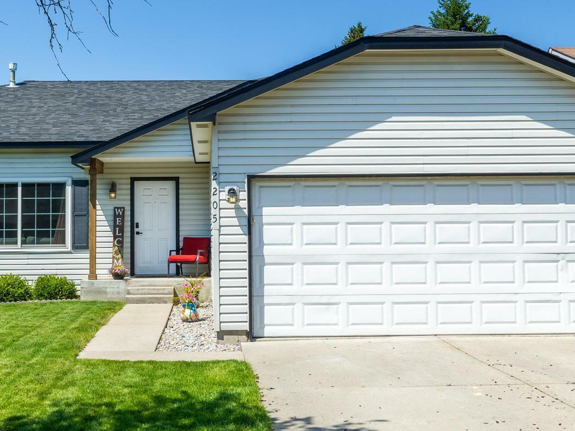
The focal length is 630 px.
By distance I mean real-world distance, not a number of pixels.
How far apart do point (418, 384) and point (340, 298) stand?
254 cm

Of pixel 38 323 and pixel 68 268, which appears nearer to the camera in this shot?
pixel 38 323

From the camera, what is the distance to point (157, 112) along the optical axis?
16022 mm

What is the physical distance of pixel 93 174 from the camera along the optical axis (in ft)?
44.2

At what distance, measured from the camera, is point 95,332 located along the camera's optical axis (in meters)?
9.11

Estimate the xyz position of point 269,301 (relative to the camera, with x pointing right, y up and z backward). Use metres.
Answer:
(-0.26, -1.17, -8.76)

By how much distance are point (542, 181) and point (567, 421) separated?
4616mm

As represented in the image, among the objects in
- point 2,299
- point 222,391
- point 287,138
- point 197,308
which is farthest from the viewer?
point 2,299

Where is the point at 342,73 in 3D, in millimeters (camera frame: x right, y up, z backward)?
(741, 1971, -8775)

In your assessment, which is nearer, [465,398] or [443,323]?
[465,398]

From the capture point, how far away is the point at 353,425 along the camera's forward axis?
5129 millimetres

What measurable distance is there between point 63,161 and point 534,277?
10.1m

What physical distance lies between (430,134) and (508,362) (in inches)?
125

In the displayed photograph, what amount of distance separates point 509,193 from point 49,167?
32.4 ft

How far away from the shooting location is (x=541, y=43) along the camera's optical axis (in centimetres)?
2326

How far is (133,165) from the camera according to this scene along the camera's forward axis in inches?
553

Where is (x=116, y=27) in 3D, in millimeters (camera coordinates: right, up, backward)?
(-1181, 1298, -4228)

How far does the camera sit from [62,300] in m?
13.4

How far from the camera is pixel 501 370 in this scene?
23.3 ft

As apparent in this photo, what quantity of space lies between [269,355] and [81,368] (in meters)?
2.24

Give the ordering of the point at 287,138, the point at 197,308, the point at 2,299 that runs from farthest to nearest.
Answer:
the point at 2,299 > the point at 197,308 > the point at 287,138

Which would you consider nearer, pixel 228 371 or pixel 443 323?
pixel 228 371

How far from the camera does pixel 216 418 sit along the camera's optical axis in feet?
16.5
